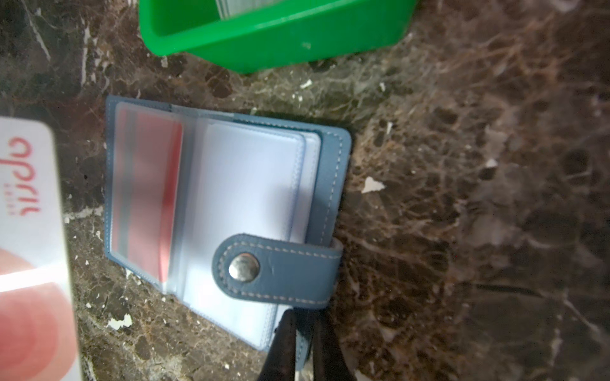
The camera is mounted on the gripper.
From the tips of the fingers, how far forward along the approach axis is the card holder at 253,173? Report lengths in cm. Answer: 3.3 cm
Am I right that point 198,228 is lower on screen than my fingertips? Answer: no
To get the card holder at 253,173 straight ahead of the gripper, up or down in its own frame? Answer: up
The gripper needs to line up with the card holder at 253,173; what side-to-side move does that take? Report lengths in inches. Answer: 1.0 in left
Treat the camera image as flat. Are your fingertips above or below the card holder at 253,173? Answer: below
